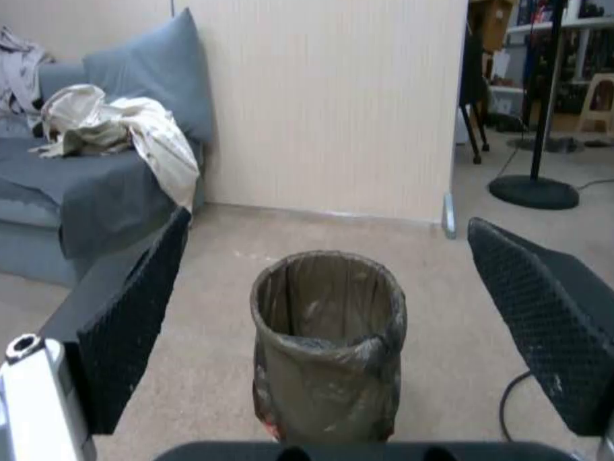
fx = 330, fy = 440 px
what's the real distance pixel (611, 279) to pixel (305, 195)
roughly 3.7 ft

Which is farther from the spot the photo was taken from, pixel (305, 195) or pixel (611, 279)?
I think pixel (305, 195).

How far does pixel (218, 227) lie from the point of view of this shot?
The camera is 4.8 ft from pixel (218, 227).

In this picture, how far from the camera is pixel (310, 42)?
The depth is 4.6 ft.

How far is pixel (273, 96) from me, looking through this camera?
I'd estimate 4.9 ft.

